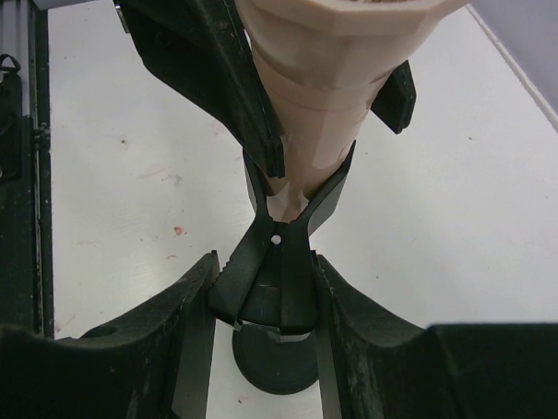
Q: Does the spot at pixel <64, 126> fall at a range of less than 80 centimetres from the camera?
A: Yes.
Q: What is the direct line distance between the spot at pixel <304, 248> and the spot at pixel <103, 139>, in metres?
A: Approximately 0.486 metres.
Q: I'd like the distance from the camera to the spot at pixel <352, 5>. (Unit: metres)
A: 0.061 metres, roughly.
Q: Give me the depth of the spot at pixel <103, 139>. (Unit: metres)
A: I'd estimate 0.521 metres.
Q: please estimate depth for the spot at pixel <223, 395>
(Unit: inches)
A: Its depth is about 14.9 inches.
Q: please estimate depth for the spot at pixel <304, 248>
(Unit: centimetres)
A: Estimated at 12.7 centimetres.
